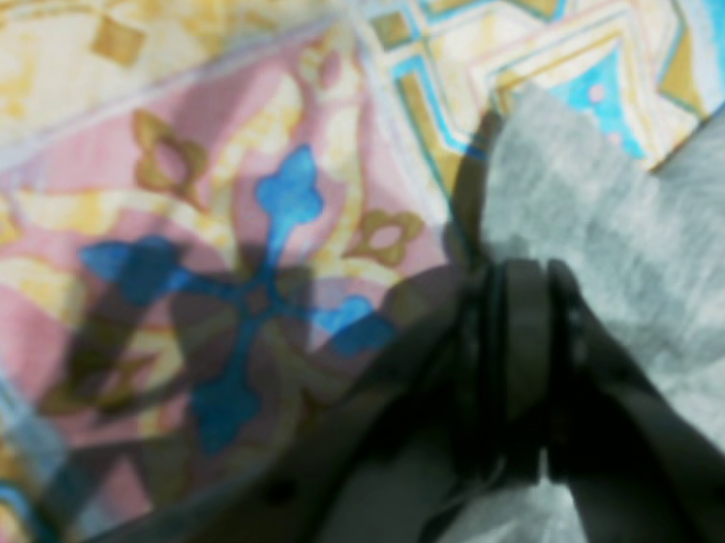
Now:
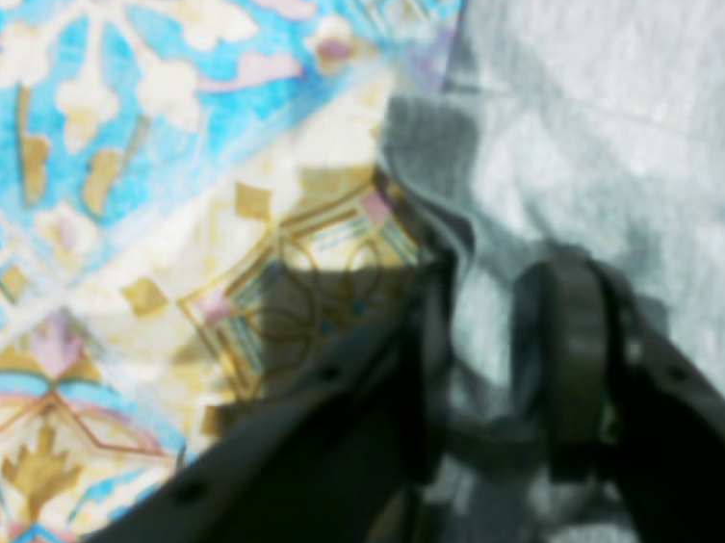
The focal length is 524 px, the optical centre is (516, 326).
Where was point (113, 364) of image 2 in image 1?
out of view
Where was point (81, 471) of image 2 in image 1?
out of view
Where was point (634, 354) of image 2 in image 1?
on the gripper
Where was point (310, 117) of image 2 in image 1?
out of view
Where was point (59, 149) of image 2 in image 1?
out of view
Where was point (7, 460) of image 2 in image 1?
out of view
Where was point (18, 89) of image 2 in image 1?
out of view
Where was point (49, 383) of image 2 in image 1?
out of view
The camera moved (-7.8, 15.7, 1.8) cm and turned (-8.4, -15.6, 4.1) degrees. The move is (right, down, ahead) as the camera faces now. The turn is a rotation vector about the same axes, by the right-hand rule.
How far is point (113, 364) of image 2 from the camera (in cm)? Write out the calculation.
In image 1: out of view, so can't triangulate
Depth ≈ 12.0 cm
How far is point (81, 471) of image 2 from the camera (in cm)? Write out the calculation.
In image 1: out of view, so can't triangulate
Depth ≈ 12.3 cm
